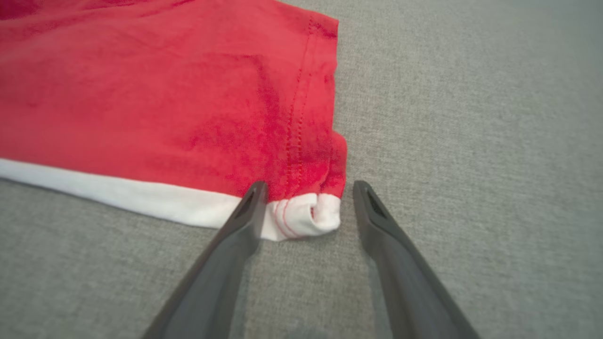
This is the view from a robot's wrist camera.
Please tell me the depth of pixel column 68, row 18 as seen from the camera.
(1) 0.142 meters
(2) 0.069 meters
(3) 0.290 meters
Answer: 1
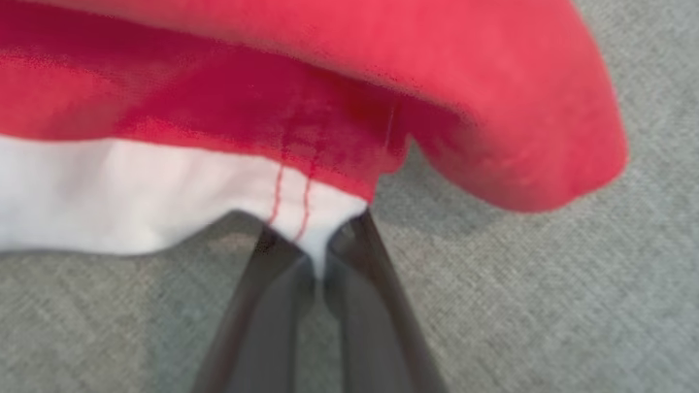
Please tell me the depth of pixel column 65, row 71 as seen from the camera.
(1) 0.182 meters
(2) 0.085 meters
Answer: 2
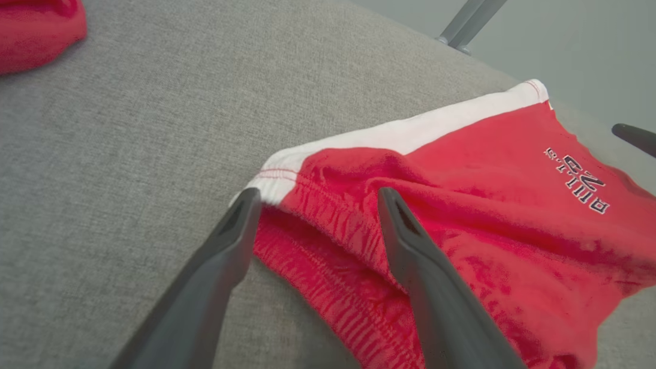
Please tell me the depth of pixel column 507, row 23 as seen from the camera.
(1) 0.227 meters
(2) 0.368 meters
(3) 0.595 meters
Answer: 3
